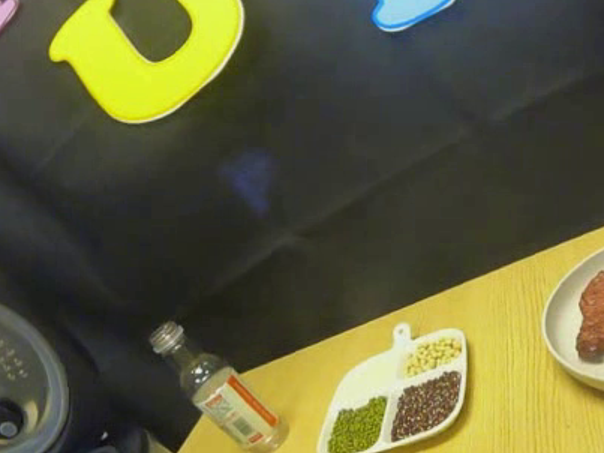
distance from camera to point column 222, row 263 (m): 0.71
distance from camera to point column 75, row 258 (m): 0.80
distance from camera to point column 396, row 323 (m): 0.62
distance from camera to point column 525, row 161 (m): 0.54
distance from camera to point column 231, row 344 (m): 0.77
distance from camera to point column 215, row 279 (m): 0.73
